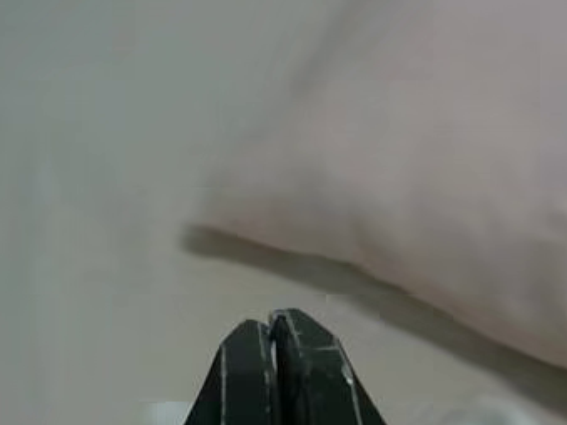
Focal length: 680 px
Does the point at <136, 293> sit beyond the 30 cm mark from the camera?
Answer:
Yes
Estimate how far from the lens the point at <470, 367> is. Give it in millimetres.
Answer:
It's 372 mm away.
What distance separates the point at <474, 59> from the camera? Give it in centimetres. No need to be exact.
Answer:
Roughly 37 cm.
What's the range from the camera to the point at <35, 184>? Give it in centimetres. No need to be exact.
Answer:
Somewhere near 53 cm.
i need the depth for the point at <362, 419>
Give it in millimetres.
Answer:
About 77 mm from the camera.
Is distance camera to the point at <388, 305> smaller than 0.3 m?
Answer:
No
